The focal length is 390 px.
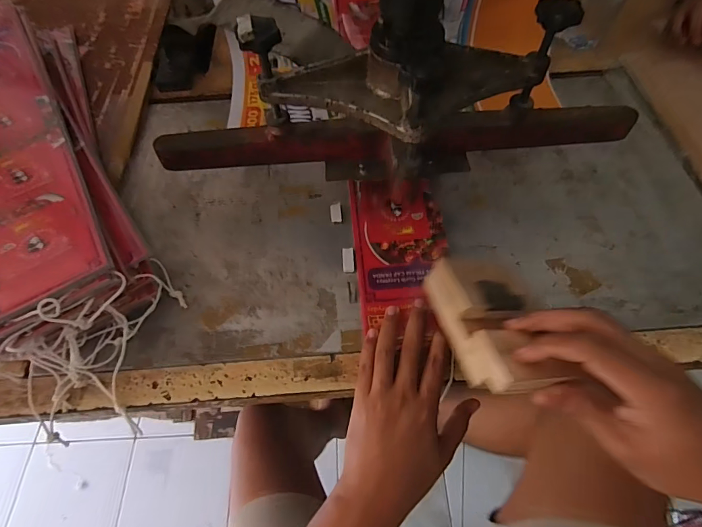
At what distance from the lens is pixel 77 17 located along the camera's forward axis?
0.692 m

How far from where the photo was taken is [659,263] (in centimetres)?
43.2

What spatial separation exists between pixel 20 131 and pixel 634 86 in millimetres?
818

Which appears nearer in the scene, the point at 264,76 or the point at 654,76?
the point at 264,76

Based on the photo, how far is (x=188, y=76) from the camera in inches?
24.02

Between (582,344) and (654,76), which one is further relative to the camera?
(654,76)

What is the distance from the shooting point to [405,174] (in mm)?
358

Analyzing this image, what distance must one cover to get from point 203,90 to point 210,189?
20.9cm

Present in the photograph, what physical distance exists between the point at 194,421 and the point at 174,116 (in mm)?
973

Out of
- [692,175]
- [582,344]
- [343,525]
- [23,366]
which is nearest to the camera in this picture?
[582,344]

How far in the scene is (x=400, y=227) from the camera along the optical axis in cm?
45.8

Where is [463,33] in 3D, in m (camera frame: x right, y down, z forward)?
(0.165, -0.339, 0.580)

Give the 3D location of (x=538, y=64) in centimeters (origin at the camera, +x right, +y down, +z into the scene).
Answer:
(16.7, -17.6, 34.9)

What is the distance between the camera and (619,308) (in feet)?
1.348

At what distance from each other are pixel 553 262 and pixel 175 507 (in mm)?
1222

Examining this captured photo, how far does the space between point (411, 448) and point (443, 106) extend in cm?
29.1

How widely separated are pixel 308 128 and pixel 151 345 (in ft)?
0.880

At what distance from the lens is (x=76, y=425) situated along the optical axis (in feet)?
3.925

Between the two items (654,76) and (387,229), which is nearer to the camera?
(387,229)

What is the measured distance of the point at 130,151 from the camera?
0.528m

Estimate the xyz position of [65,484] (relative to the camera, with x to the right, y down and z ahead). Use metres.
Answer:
(-0.839, 0.646, 1.153)

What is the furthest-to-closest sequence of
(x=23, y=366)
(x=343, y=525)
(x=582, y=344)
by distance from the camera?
(x=23, y=366), (x=343, y=525), (x=582, y=344)

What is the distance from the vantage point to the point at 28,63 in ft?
1.725
